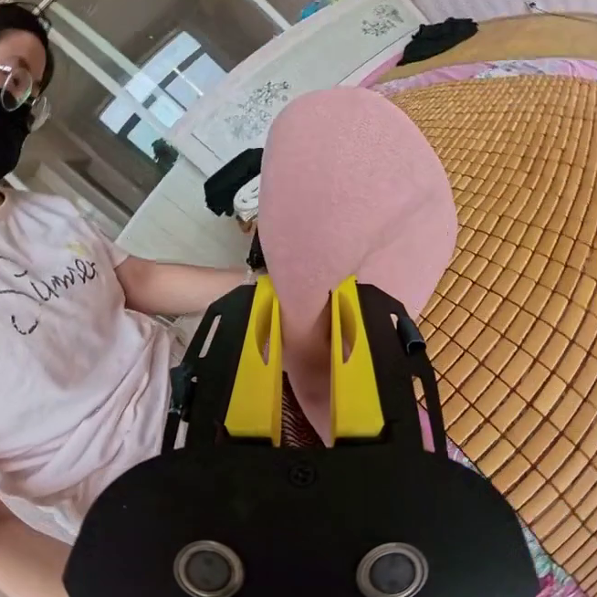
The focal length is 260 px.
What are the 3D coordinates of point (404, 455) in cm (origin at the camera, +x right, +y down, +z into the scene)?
(2.3, 3.6, 4.9)

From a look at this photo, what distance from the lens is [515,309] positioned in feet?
0.682

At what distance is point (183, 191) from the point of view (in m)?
1.135

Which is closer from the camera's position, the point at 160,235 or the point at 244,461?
the point at 244,461

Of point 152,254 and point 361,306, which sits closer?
point 361,306

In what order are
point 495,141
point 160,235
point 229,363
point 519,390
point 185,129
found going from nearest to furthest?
1. point 229,363
2. point 519,390
3. point 495,141
4. point 185,129
5. point 160,235

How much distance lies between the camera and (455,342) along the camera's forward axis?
0.241m

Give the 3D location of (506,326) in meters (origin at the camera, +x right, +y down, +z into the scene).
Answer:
(0.211, 0.034, 0.209)

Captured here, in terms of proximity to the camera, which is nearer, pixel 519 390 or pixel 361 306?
pixel 361 306

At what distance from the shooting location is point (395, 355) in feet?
0.254

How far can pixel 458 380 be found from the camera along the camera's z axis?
22.1cm

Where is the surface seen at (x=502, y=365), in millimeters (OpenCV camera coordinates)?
(195, 70, 196)

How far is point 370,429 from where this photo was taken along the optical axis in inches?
2.38

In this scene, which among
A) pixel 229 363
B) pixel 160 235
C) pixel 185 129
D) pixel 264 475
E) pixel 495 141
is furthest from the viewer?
pixel 160 235

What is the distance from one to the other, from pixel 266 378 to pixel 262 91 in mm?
1276

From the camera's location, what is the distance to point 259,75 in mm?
867

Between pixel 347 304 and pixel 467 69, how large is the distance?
0.936 meters

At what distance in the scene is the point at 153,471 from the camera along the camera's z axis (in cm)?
4.6

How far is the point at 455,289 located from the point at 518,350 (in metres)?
0.104

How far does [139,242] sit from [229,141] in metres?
0.728

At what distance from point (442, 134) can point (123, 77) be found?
1461 millimetres

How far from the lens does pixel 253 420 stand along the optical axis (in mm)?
64
